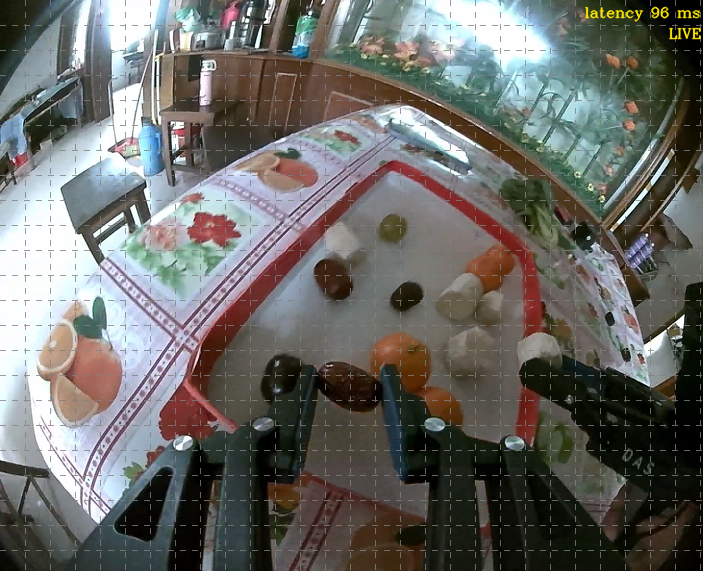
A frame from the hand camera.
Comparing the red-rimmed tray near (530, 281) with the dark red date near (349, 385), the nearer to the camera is the dark red date.
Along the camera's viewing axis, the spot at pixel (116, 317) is 12 cm out.
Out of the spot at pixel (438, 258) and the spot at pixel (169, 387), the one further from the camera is the spot at pixel (438, 258).
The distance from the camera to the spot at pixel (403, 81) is 93 cm.
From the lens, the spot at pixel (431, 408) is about 13 cm away.
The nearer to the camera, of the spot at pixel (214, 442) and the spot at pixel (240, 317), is the spot at pixel (214, 442).
